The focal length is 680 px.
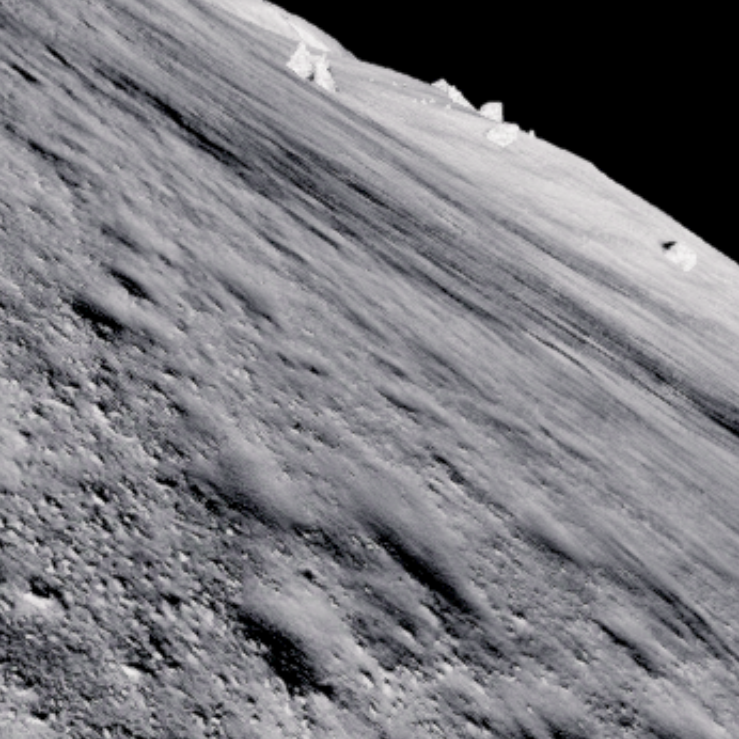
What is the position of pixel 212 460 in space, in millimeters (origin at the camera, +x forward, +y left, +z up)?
(5213, 1219, -675)

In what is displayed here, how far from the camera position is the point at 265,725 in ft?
12.1

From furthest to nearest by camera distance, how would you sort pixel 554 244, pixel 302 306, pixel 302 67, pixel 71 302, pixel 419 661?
pixel 302 67 > pixel 554 244 > pixel 302 306 > pixel 71 302 > pixel 419 661

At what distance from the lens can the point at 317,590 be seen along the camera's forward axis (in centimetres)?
480

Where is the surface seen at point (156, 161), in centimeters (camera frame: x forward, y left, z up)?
(1144, 381, 374)

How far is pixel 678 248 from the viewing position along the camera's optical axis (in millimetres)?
76954

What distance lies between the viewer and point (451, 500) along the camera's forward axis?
7.31 m

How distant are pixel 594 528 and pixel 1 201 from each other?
25.8 ft

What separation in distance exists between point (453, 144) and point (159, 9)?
4017 centimetres

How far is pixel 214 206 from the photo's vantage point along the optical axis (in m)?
11.2

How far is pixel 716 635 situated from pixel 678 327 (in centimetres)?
4580

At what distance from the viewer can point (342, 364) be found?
28.3 ft

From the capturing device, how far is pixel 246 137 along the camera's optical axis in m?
19.8

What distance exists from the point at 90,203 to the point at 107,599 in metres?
5.79

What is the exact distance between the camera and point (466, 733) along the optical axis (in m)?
4.66

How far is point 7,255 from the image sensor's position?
5.69m

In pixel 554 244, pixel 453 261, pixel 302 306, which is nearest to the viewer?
pixel 302 306

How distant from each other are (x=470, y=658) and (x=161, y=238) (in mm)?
5869

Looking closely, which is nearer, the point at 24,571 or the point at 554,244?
the point at 24,571

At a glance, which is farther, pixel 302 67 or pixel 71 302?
pixel 302 67

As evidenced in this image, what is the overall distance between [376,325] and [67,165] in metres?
5.26

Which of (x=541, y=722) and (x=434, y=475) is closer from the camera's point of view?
(x=541, y=722)

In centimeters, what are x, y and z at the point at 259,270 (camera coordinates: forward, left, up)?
(977, 163, 147)
